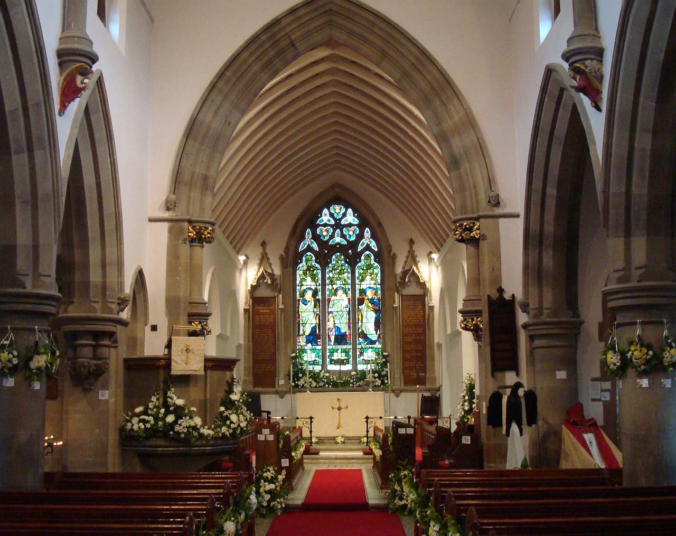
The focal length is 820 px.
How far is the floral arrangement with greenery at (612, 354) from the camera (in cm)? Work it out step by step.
Opposite edges: (607, 341), (622, 376)
Actual size ~ 32.1 cm
Size in the image = sqrt((622 - 607)**2 + (376 - 341)**2) = 38 px
Distance from the camera = focal length * actual size / size in the image = 820 * 32.1 / 38 = 692.7 cm
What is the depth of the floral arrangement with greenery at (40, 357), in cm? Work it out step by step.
Opposite edges: (49, 334), (49, 379)
Actual size ~ 37.2 cm
Size in the image = 379 - 334 = 45 px
Distance from the camera = focal length * actual size / size in the image = 820 * 37.2 / 45 = 677.9 cm
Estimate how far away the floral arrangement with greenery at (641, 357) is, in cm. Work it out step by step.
Opposite edges: (640, 336), (640, 374)
Actual size ~ 31.0 cm
Size in the image = 374 - 336 = 38 px
Distance from the camera = focal length * actual size / size in the image = 820 * 31.0 / 38 = 668.9 cm
